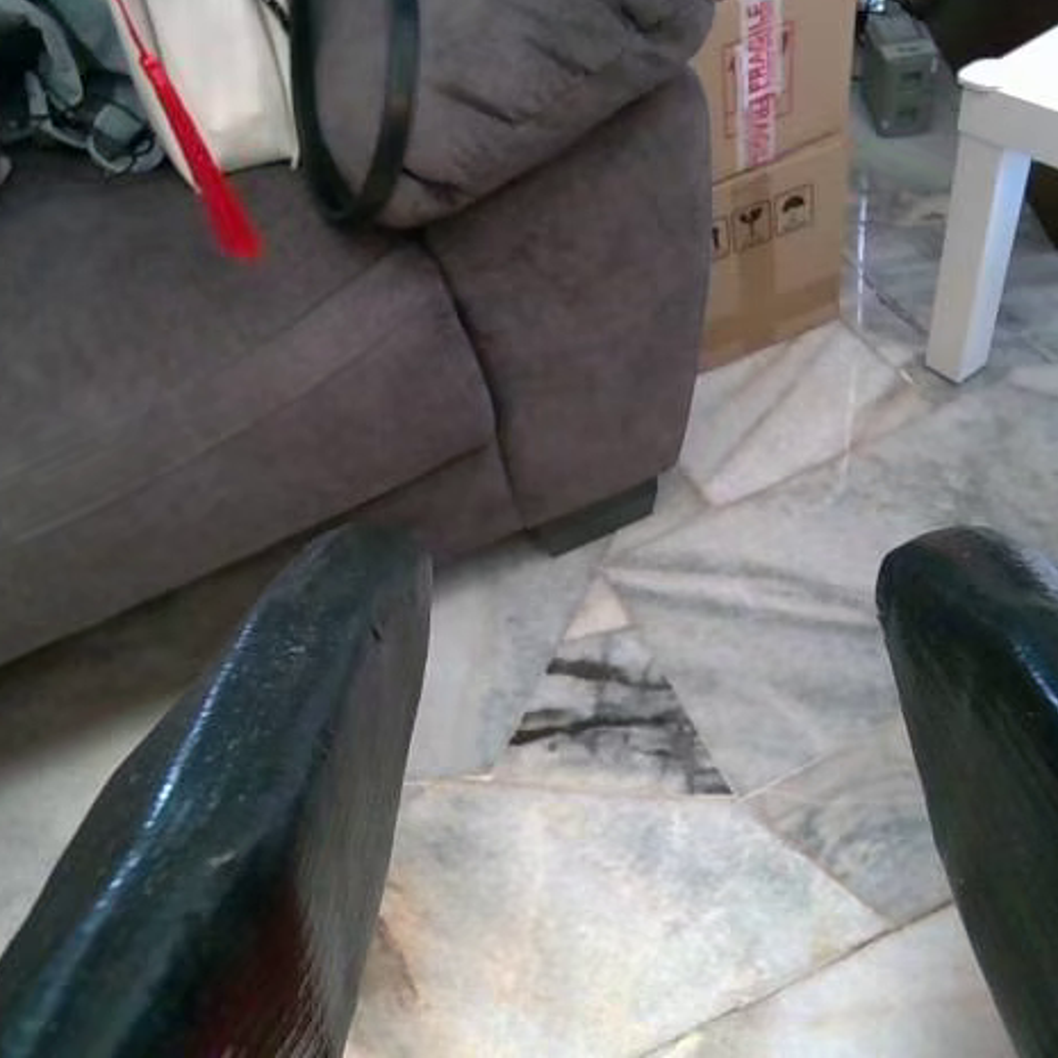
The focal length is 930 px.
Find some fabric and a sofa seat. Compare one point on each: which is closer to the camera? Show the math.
Fabric: pixel (535, 51), depth ≈ 53.0 cm
Sofa seat: pixel (101, 403), depth ≈ 58.9 cm
Depths: 53.0 < 58.9
Closer: fabric
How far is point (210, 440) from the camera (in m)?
0.61
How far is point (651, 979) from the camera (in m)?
0.67
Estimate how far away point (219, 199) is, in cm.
50.5
